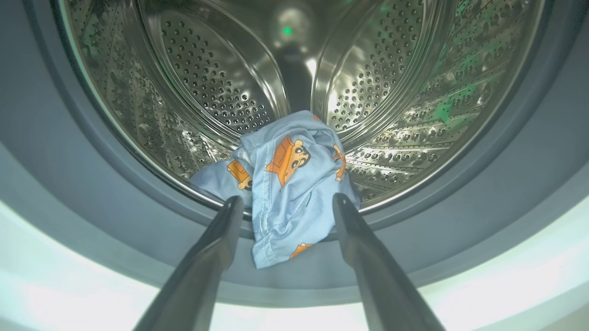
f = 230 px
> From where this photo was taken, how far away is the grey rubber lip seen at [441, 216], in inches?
I'd estimate 6.5 in.
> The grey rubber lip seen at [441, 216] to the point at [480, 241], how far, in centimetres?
approx 2.8 cm
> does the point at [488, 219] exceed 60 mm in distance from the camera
yes
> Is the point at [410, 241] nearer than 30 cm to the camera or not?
yes
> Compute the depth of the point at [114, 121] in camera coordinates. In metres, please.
Approximately 0.143 m.
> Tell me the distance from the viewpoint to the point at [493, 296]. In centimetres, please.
It's 16.5 cm away.
